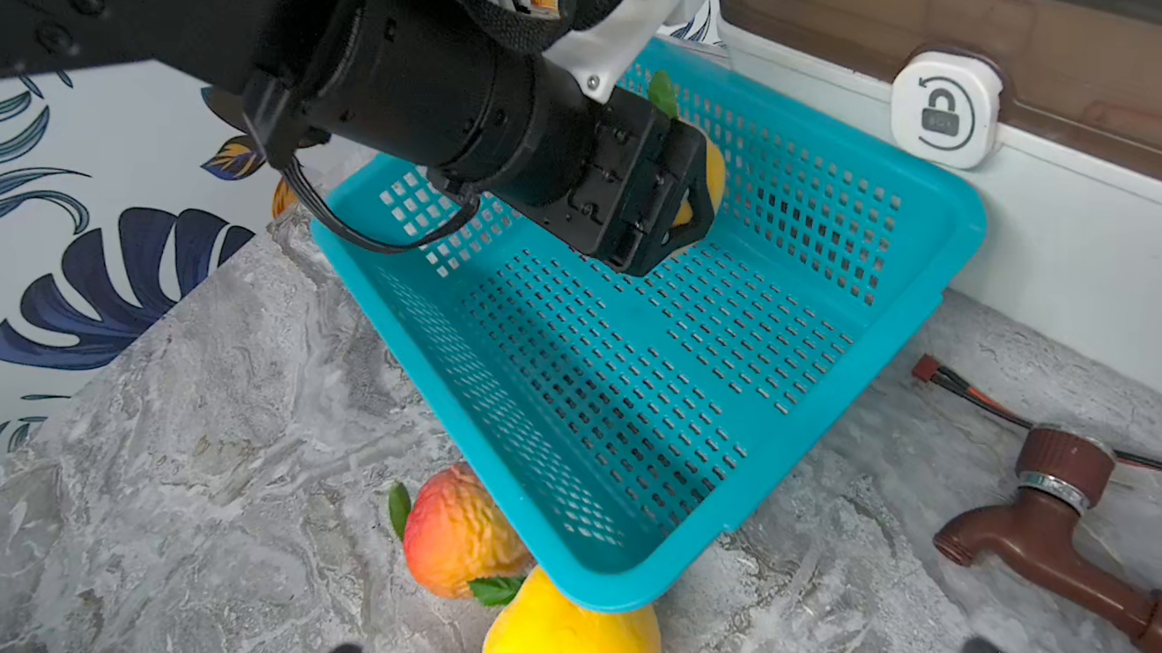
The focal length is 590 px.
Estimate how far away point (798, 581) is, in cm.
31.5
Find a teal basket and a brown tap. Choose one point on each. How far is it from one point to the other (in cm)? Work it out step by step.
Teal basket: at (632, 405), depth ≈ 39.4 cm
Brown tap: at (1066, 464), depth ≈ 28.2 cm
Gap in the image plane ≈ 21.5 cm
Depth gap = 39.4 - 28.2 = 11.2 cm
Total distance = √(gap in the image plane² + depth gap²) = √(21.5² + 11.2²) = 24.2 cm
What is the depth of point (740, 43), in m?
0.36
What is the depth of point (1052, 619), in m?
0.28
